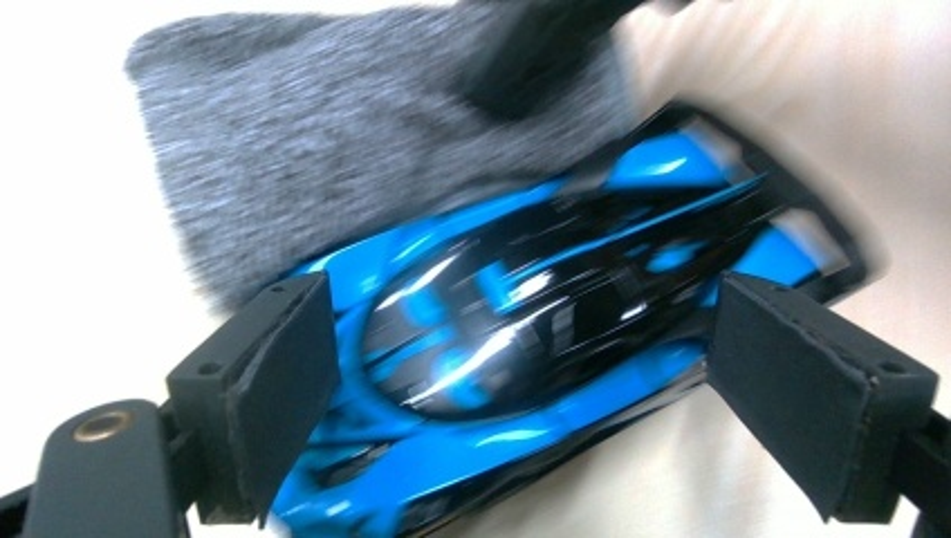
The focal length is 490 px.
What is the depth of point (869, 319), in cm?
14.1
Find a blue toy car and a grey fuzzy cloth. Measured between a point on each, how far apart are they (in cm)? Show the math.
Blue toy car: at (523, 305), depth ~ 10.2 cm
Grey fuzzy cloth: at (321, 142), depth ~ 13.9 cm
Gap across the image ~ 7.0 cm
Depth gap = 13.9 - 10.2 = 3.7 cm
Distance = sqrt(gap across the image**2 + depth gap**2) = sqrt(7.0**2 + 3.7**2) = 7.9 cm
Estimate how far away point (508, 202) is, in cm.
12.2
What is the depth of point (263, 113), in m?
0.140
